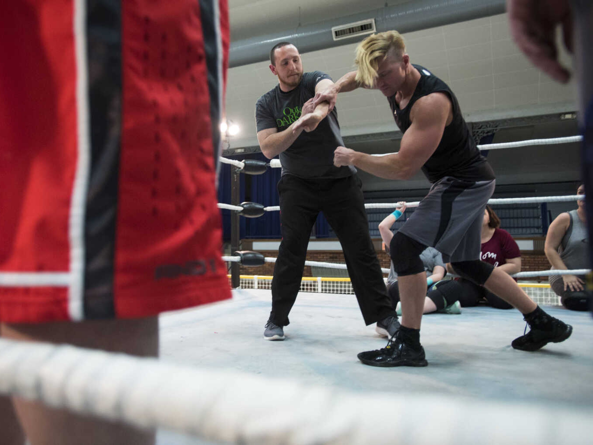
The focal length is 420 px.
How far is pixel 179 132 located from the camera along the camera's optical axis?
1.26ft

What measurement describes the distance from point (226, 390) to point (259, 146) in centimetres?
875

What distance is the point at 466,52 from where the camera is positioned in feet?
19.3

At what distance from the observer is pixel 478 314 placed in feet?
7.01

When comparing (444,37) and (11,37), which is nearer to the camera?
(11,37)

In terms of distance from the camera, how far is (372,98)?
7177mm

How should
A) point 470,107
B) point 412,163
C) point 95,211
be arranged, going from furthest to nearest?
point 470,107 → point 412,163 → point 95,211

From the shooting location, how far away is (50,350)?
27cm

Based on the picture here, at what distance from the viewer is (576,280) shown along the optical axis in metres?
2.36

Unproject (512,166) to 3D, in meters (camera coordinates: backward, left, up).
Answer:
(-9.62, -4.84, 1.26)

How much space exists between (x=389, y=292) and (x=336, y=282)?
2406 millimetres

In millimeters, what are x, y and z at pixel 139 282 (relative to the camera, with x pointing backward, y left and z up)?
(-338, 129, -49)

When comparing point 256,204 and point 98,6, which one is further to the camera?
point 256,204

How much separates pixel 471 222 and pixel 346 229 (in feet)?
1.48

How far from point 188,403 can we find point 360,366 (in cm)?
101

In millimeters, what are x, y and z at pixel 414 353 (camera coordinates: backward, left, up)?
(-1199, -332, -370)

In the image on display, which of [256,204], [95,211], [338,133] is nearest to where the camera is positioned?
[95,211]

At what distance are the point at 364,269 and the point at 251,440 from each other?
1420mm

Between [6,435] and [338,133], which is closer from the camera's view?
[6,435]

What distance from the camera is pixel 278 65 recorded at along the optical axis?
167cm

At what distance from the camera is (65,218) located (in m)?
0.33

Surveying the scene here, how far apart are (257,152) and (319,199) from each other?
7722 millimetres

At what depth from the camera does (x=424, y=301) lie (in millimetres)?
1323
